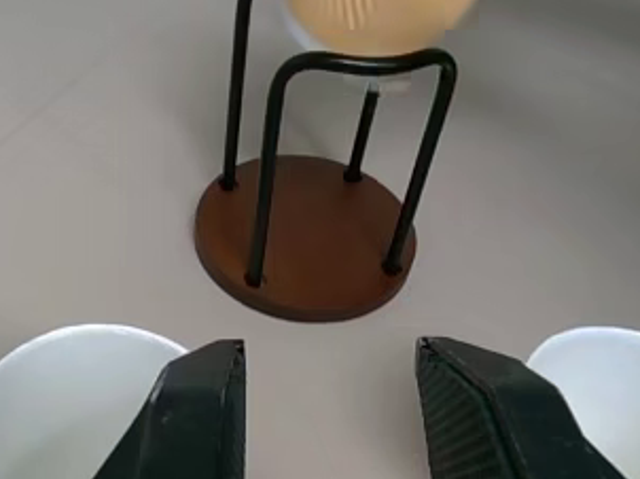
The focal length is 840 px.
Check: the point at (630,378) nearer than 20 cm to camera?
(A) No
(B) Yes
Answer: A
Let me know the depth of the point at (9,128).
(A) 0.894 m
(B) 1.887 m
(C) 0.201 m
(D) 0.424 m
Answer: D
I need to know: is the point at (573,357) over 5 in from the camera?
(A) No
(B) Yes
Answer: B
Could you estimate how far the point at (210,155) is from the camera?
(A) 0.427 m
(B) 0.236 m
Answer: A
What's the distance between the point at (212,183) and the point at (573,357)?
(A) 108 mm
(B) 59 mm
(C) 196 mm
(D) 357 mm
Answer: C
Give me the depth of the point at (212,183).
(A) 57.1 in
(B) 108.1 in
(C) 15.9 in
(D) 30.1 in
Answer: C
